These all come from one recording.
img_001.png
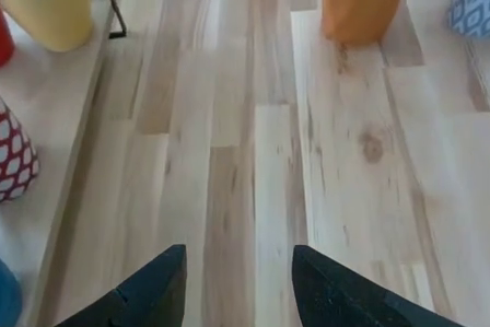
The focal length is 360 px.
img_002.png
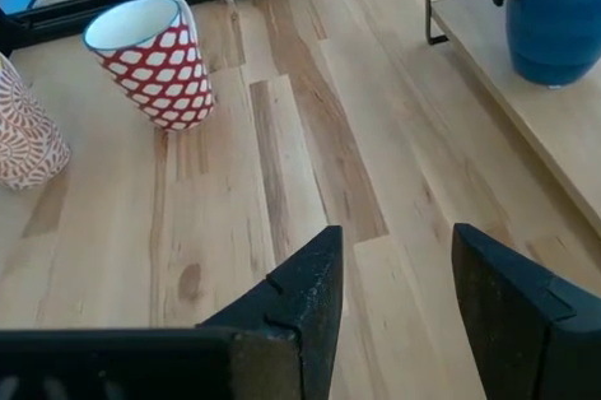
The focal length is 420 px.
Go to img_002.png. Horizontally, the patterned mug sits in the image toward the left.
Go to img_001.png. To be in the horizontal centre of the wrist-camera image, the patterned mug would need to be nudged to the left.
